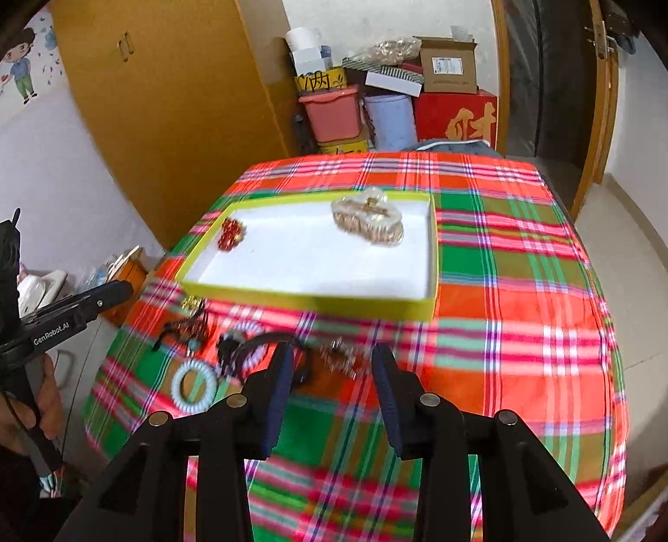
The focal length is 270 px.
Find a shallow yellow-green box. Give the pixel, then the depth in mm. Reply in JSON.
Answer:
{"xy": [306, 301], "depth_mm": 228}

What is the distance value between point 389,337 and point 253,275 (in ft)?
0.545

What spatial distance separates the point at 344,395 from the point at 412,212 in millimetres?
217

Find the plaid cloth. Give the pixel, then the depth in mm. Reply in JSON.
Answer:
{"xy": [506, 295], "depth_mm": 208}

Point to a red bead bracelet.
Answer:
[231, 233]

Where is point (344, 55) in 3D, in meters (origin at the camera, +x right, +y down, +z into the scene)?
(0.043, -0.842, 0.784)

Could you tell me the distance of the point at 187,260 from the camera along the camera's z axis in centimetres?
29.0

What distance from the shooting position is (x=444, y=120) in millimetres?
945

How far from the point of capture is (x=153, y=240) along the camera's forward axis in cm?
110.9

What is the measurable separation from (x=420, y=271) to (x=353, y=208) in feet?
0.324

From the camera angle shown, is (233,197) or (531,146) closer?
(233,197)

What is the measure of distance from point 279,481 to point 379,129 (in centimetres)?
111.8

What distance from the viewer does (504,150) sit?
3.509ft

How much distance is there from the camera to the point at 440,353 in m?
0.191

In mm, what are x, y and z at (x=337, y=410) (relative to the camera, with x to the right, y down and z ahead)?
(3, 103, 178)

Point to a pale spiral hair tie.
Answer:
(192, 385)

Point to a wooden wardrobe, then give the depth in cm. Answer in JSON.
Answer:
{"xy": [167, 101], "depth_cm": 61.1}

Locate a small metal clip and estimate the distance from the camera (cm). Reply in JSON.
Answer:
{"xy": [341, 356], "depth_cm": 20.7}

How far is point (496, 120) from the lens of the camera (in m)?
0.895

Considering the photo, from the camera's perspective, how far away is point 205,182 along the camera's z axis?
87.3 cm

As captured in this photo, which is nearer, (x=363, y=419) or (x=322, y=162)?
(x=363, y=419)

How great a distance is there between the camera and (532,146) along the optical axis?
1.262 metres

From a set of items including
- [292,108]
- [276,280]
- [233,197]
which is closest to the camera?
[276,280]
